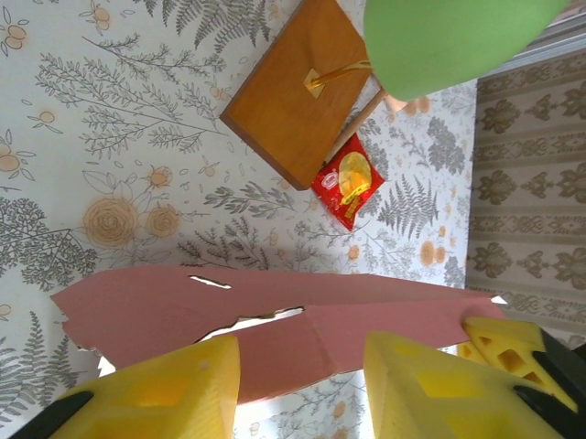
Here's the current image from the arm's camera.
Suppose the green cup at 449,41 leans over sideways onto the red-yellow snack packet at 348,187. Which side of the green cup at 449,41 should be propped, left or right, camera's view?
left
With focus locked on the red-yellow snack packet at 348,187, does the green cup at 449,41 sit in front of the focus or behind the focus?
in front of the focus
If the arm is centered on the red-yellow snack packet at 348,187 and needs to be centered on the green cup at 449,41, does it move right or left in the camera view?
right
